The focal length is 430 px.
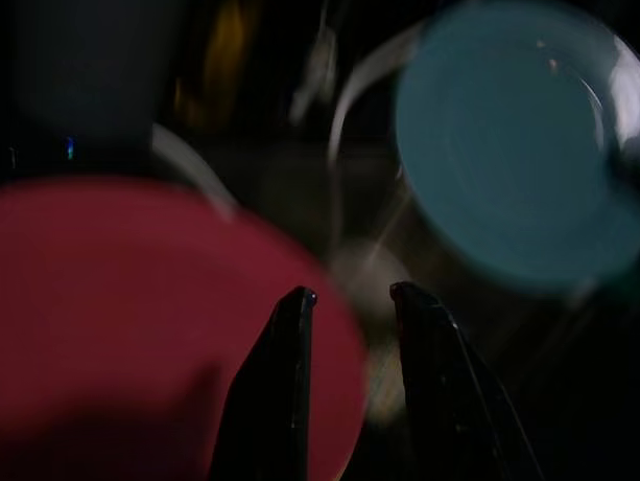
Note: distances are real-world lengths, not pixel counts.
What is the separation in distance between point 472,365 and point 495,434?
14mm

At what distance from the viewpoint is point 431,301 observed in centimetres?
9.4

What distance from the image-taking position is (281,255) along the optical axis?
0.250m

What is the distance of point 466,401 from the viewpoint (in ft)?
0.226

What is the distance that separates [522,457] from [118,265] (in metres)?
0.201

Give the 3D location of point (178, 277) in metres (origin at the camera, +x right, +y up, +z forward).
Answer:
(-0.075, -0.019, 0.222)

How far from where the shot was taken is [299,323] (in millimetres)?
88

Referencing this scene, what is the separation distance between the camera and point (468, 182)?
27.4cm

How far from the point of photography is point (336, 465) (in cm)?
16.3

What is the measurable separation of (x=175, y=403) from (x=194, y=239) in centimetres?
9.5

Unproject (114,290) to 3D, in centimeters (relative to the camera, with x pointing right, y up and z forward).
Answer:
(-9.8, -2.4, 20.2)

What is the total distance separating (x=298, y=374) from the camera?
0.249 ft

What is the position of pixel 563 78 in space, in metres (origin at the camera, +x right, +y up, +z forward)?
(0.169, 0.112, 0.292)

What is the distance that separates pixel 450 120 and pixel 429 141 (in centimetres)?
2.3

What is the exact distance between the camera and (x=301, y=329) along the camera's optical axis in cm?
8.7

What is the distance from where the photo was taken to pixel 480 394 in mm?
71
